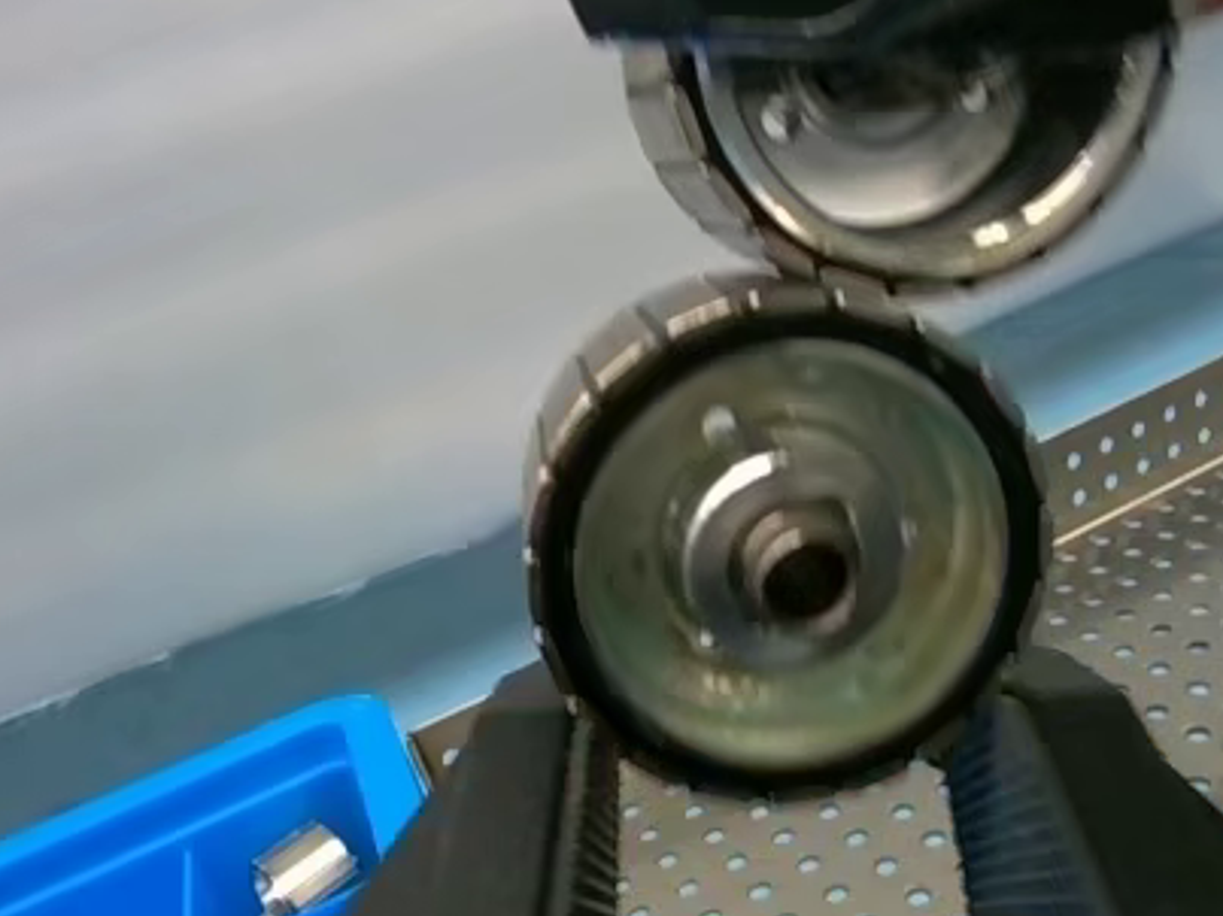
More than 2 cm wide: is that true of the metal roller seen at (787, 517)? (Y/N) Y.
